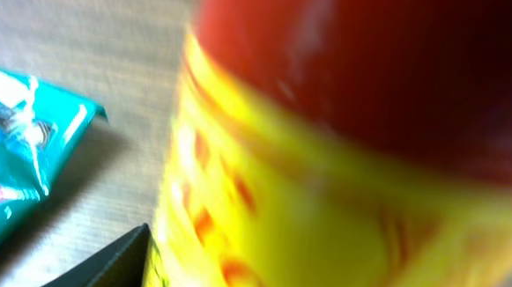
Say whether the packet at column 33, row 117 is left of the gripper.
yes

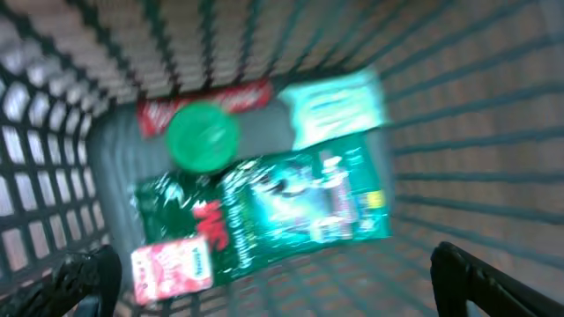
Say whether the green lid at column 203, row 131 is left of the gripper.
yes

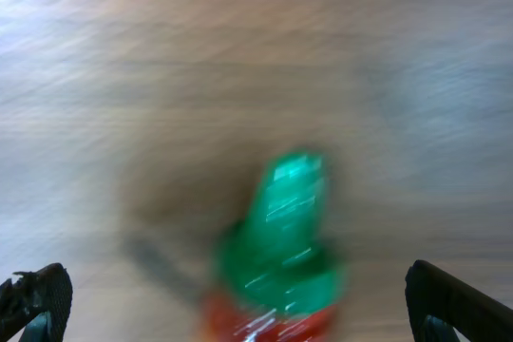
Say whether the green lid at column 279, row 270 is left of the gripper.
no

